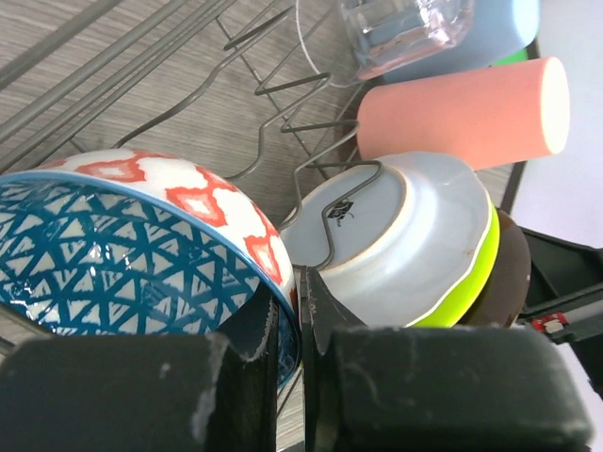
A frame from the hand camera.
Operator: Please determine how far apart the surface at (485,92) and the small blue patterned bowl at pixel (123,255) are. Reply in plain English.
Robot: It's about 236 millimetres.
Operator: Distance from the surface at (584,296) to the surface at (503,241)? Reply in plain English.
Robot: That's roughly 88 millimetres.
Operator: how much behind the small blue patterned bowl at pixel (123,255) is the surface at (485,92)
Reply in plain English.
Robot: 75 millimetres more distance.
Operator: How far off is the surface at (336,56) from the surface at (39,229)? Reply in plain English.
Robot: That's roughly 260 millimetres.
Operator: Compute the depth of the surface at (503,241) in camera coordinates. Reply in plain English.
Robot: The depth is 199 millimetres.
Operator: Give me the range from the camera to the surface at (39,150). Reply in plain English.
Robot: 168 millimetres from the camera.
